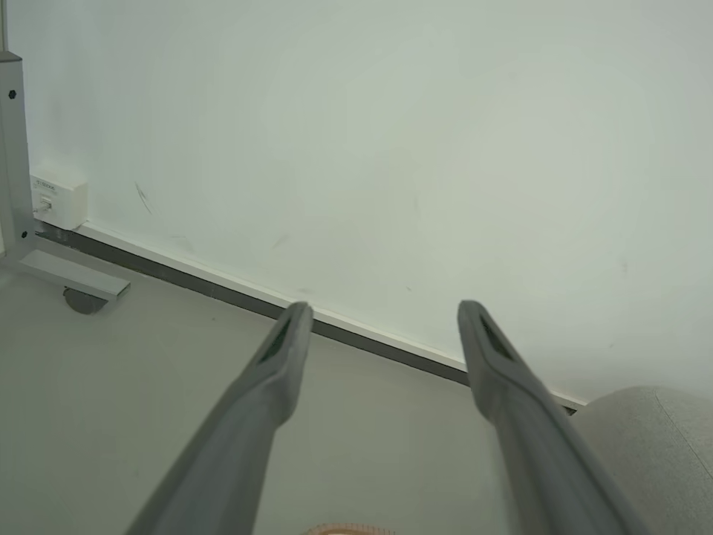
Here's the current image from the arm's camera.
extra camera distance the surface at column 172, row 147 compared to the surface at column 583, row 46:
13.8 cm
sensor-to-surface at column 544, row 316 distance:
75.9 cm
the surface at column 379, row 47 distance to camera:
55.1 cm
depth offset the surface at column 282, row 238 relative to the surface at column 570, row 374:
-11.3 cm
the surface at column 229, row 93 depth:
60.5 cm
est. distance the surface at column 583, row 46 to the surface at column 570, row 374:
69.7 cm
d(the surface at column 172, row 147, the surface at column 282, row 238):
24.5 cm
